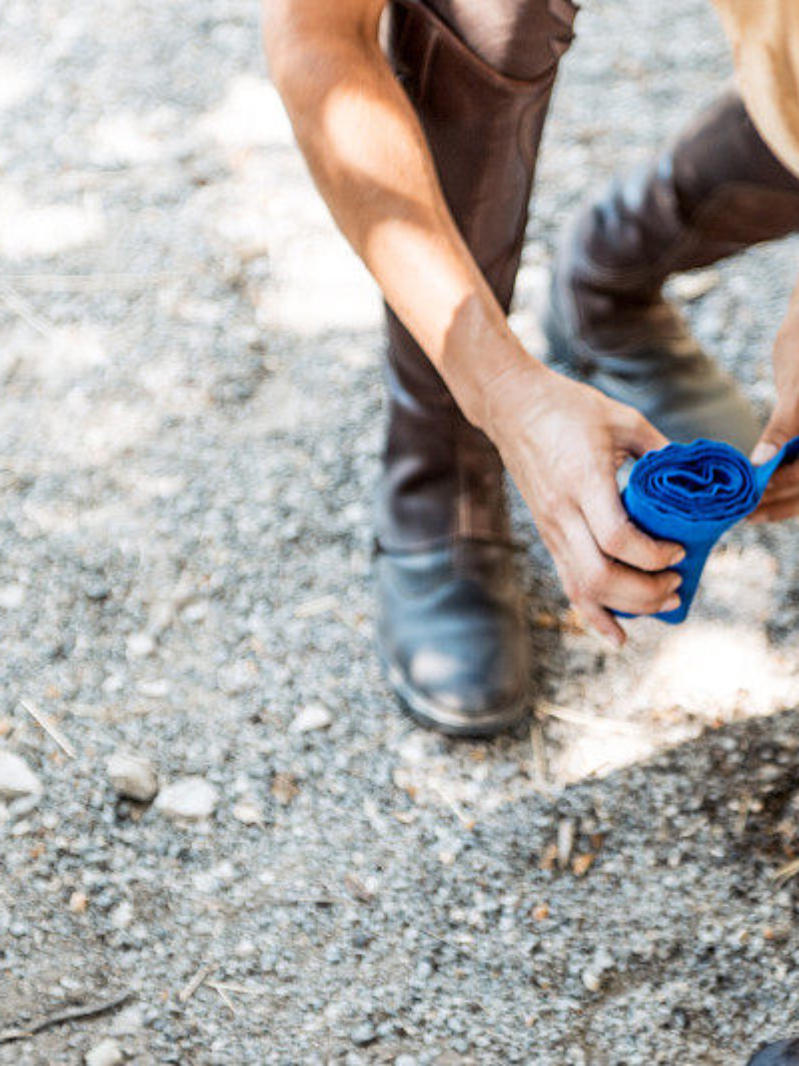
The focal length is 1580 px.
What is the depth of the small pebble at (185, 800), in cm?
172.7
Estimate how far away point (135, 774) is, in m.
1.719
